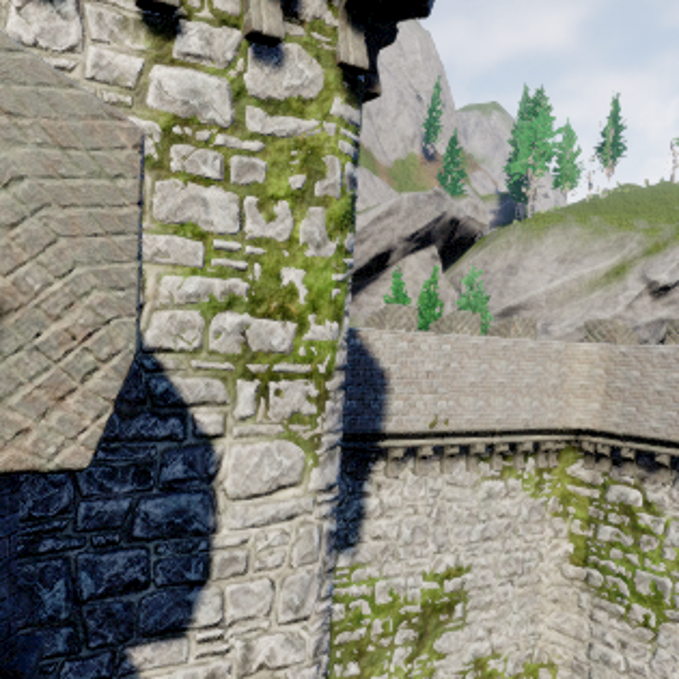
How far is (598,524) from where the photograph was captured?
2201 centimetres

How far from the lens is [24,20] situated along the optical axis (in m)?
5.18

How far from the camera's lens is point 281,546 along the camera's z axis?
6.62m

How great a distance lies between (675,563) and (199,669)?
17.8m

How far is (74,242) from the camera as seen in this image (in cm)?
339

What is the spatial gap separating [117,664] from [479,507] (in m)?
16.3

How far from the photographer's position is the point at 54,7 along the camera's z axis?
5315mm

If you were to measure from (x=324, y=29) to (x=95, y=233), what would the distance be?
13.8 feet

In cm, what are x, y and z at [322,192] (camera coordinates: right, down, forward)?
(-22, -136, 684)

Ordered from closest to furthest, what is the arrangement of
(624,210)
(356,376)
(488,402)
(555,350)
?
(356,376) < (488,402) < (555,350) < (624,210)

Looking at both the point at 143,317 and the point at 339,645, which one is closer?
the point at 143,317

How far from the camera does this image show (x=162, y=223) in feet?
19.2

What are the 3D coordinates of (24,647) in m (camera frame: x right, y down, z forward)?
(-1.90, 1.86, 3.76)

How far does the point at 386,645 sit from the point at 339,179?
1533 centimetres

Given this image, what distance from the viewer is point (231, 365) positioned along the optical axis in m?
6.27

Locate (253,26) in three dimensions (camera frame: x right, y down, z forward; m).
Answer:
(-0.79, -2.62, 6.18)

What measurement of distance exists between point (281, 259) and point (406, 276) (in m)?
58.0

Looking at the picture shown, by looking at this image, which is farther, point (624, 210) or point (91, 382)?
point (624, 210)

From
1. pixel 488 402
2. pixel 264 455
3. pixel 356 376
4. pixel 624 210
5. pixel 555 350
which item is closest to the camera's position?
pixel 264 455

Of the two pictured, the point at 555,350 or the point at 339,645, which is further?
the point at 555,350

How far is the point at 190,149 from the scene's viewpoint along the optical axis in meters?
6.01

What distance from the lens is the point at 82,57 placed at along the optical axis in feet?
17.9

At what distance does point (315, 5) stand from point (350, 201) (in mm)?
1759
